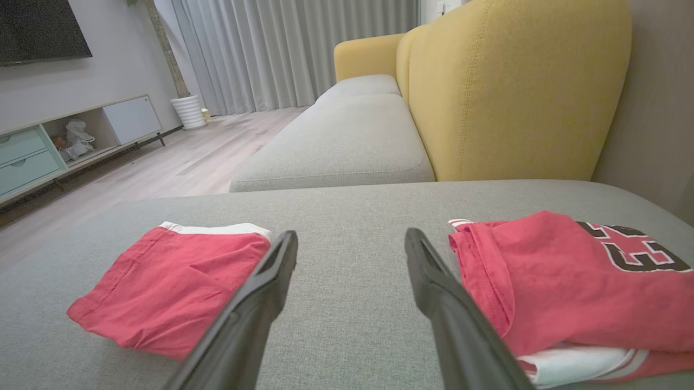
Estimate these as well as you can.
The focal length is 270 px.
Is it the case that the spot at <287, 144> is closer to the camera than the spot at <285, 58>? Format: JSON -> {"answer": true}
Could you work out the distance between the spot at <285, 58> and the spot at <632, 268>? Measure in m. Format: JSON -> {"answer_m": 4.032}
The spot at <287, 144> to the spot at <624, 15>, how far? Measure in m. Format: JSON -> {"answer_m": 0.785}
By how much does the camera's distance to the spot at <612, 143> exceed its distance to the spot at <624, 15>? Measure in m. Format: JSON -> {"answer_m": 0.098}
Estimate depth: the spot at <230, 249>. Measure in m. Format: JSON -> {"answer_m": 0.308}
distance from camera to the spot at <632, 268>? Measure in m. Format: JSON -> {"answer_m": 0.228}
Is the spot at <450, 158> in excess of 0.9 m from the lens? Format: JSON -> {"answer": false}
